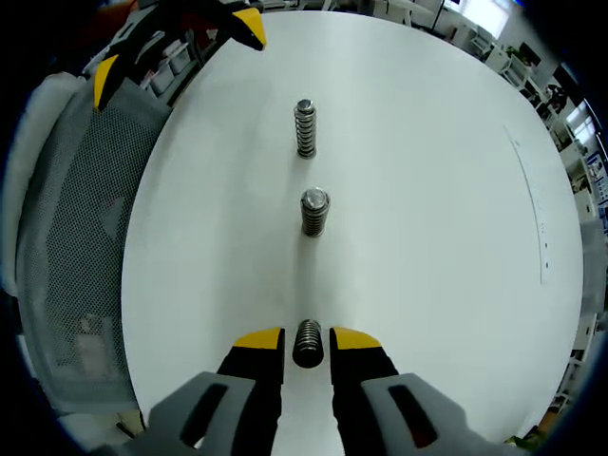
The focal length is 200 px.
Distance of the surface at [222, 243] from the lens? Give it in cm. 15.7cm.
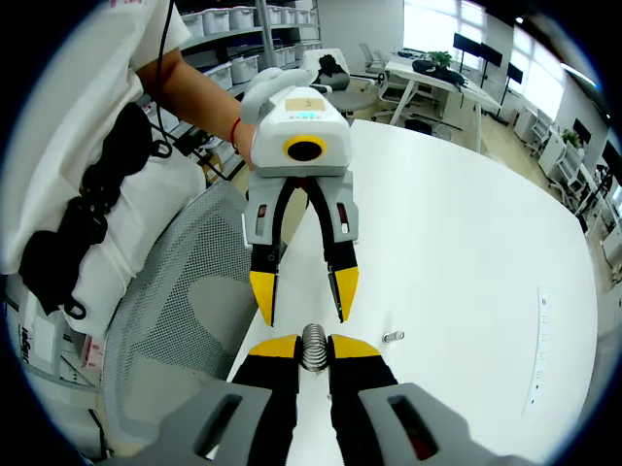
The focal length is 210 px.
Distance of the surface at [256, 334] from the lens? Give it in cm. 28.2cm.
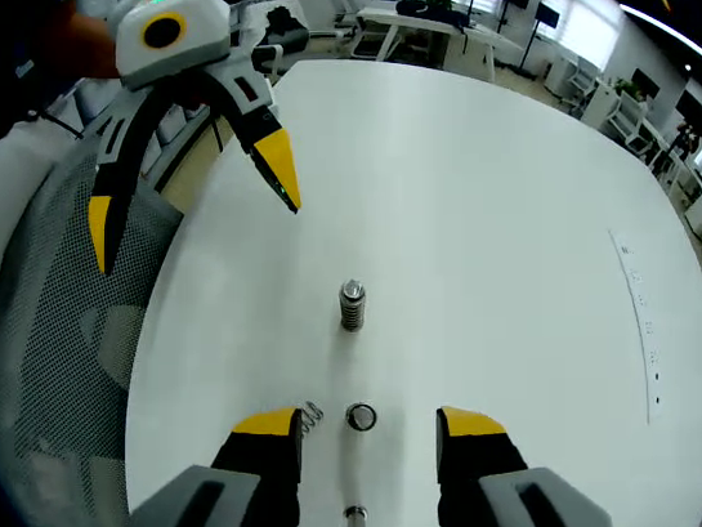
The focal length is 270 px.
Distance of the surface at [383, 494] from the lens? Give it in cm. 14.0cm.
